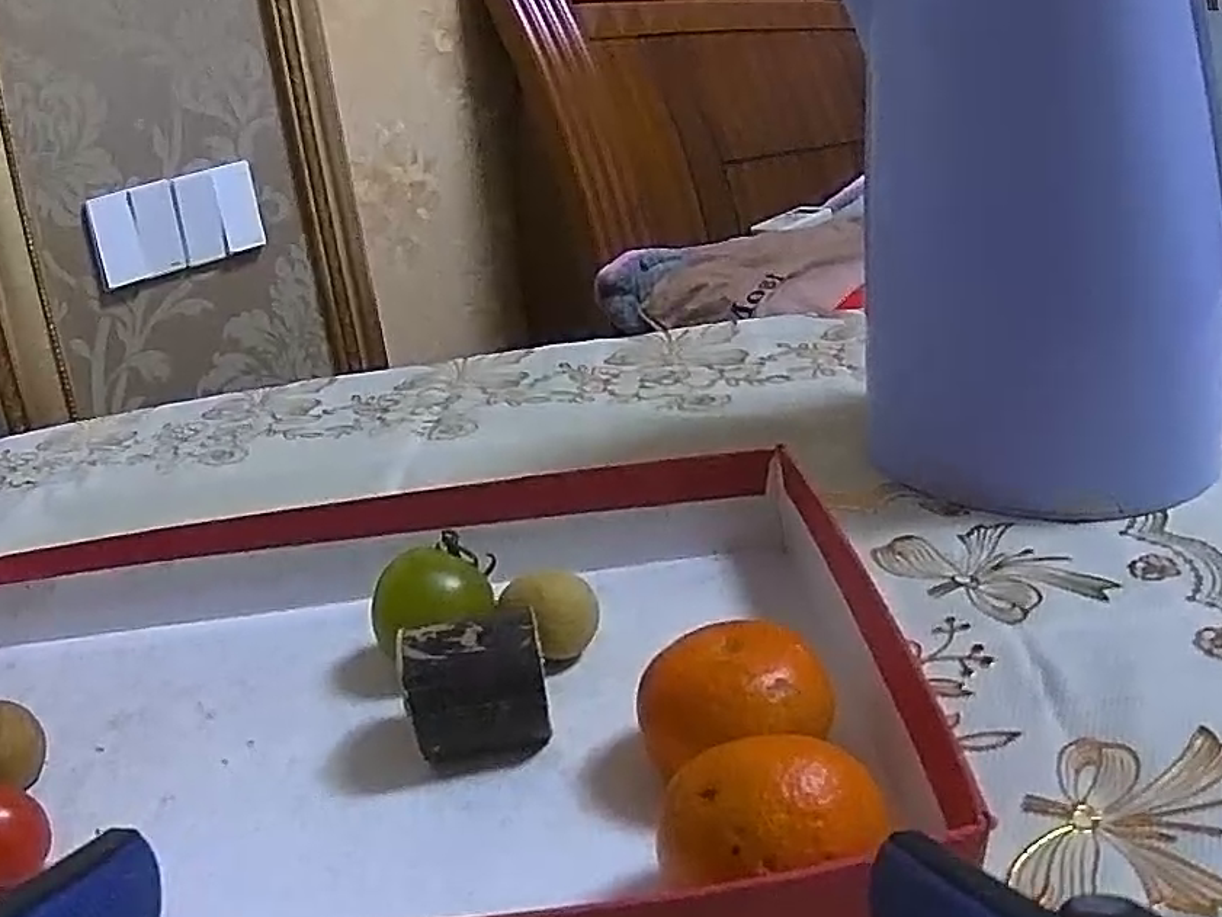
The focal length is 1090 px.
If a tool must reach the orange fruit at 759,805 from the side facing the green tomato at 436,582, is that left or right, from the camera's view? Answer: Left
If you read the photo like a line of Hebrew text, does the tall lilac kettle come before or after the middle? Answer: Before
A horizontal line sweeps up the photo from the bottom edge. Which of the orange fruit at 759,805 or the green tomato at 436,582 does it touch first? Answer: The orange fruit
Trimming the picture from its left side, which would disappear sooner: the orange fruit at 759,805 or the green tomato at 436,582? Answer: The green tomato
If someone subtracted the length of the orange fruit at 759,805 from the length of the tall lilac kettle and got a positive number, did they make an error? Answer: No
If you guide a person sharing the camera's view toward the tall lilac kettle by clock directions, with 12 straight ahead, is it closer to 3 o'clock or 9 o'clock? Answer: 3 o'clock
